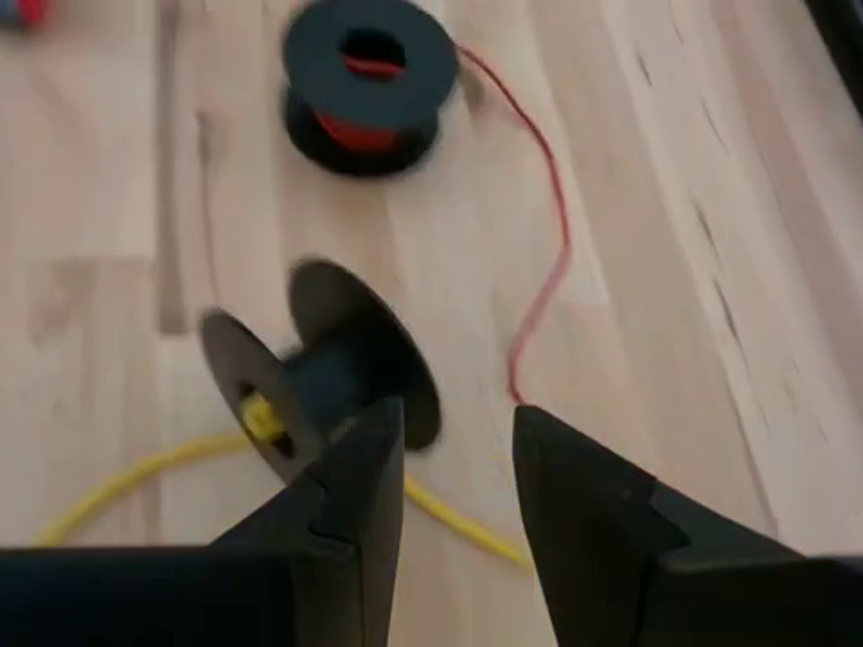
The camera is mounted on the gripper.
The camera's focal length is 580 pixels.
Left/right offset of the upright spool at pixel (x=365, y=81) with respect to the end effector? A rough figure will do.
left by 26 millimetres
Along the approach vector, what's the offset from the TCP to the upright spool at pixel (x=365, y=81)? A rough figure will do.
133 millimetres
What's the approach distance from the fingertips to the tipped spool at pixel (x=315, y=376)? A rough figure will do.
37 millimetres
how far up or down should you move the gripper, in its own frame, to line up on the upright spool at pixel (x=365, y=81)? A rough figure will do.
up by 65 millimetres
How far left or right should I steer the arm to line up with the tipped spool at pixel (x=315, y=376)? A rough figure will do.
left by 34 millimetres
